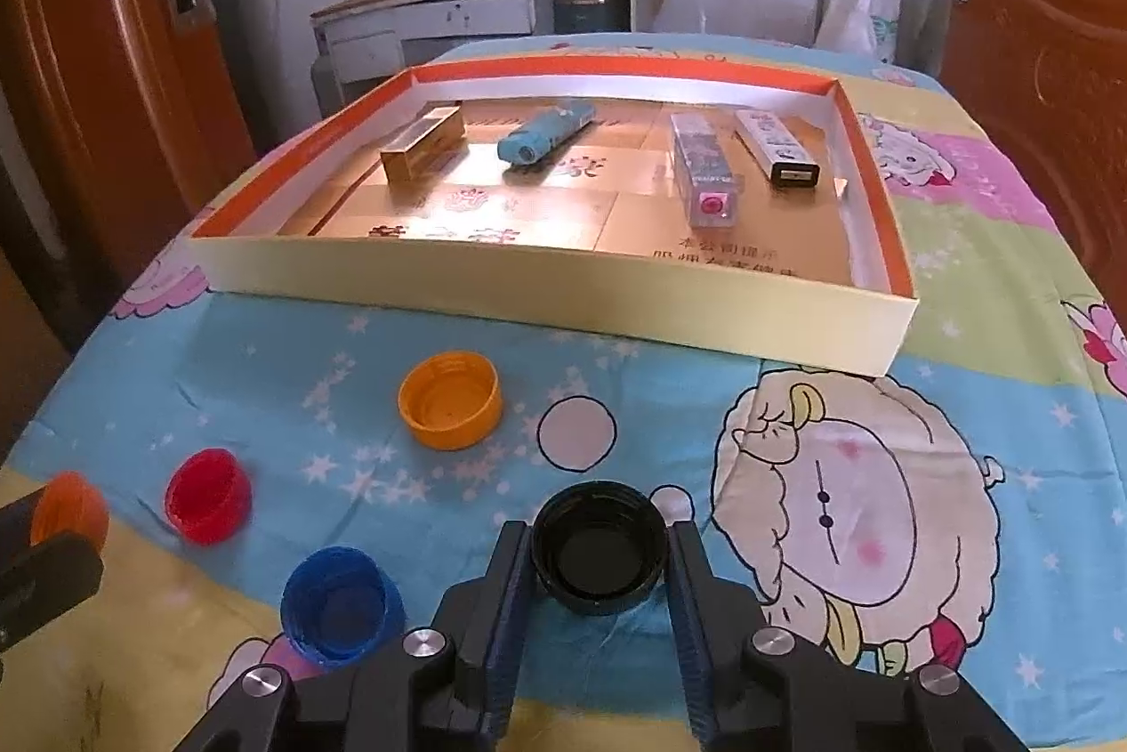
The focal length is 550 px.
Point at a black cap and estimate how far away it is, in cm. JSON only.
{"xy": [599, 559], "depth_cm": 12.3}
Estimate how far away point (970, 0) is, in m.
0.613
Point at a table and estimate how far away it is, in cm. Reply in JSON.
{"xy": [1015, 588], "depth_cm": 11.3}
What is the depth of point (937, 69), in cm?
113.4
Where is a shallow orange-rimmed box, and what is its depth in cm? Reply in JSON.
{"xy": [552, 295], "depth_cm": 17.3}
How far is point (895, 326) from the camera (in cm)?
14.7
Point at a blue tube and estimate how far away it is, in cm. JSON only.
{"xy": [545, 132], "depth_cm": 26.2}
